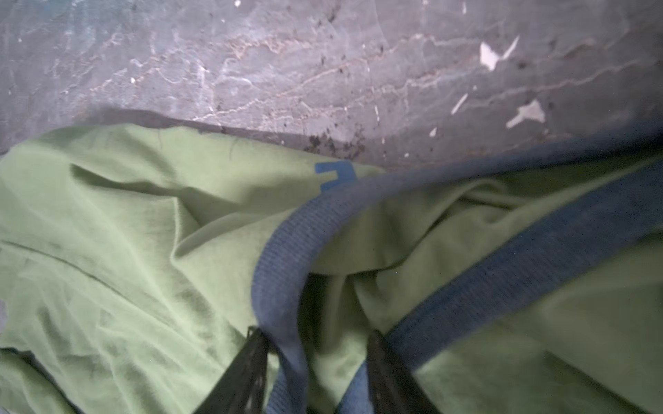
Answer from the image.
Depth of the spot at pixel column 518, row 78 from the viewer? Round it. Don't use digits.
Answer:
eight centimetres
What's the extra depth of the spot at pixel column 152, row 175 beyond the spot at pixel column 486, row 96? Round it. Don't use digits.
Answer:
six centimetres
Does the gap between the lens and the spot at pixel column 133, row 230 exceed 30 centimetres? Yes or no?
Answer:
no
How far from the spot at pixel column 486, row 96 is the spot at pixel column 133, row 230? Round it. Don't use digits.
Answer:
nineteen centimetres
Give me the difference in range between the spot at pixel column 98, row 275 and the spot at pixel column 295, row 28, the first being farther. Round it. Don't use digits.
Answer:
five centimetres
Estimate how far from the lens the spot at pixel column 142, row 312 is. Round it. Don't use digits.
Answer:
fifteen centimetres
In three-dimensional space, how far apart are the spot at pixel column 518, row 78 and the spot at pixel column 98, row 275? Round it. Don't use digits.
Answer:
twenty-six centimetres
